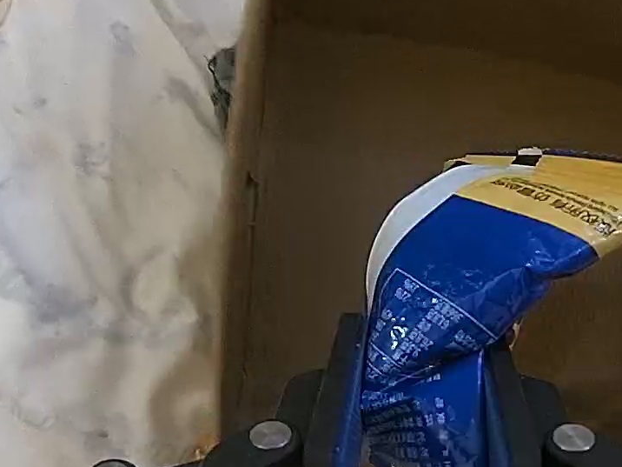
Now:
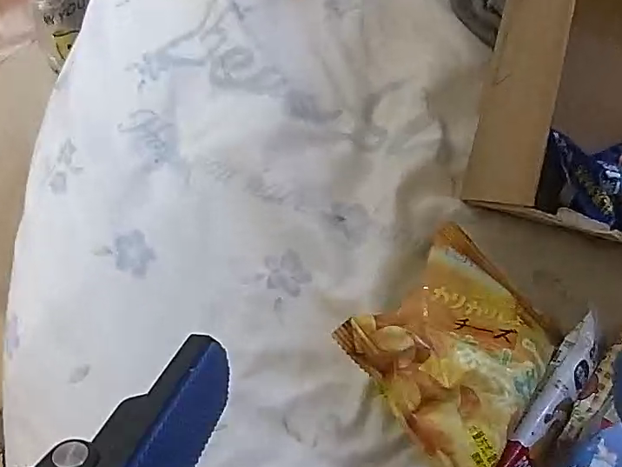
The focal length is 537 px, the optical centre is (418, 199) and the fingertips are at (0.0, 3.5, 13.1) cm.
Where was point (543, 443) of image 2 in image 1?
out of view
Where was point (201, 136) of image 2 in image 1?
out of view
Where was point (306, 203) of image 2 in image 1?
[65, 425]
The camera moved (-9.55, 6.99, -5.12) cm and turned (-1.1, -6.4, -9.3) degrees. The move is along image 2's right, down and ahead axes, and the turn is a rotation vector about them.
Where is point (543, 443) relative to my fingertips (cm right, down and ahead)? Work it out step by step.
In image 1: out of view, so can't triangulate
Depth: about 21.9 cm
Right of the camera: about 5.6 cm
Down from the camera: about 11.0 cm
From the fingertips = (right, down, depth) - fingertips = (5.6, 11.0, 21.9) - (0.0, 3.5, 13.1) = (5.6, 7.5, 8.8) cm
Between the fingers? no
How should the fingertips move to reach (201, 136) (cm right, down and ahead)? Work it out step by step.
In image 1: out of view, so can't triangulate
Depth: about 26.3 cm
Right of the camera: about -11.4 cm
Down from the camera: about -3.3 cm
From the fingertips = (right, down, depth) - fingertips = (-11.4, -3.3, 26.3) - (0.0, 3.5, 13.1) = (-11.4, -6.8, 13.2) cm
Between the fingers? no
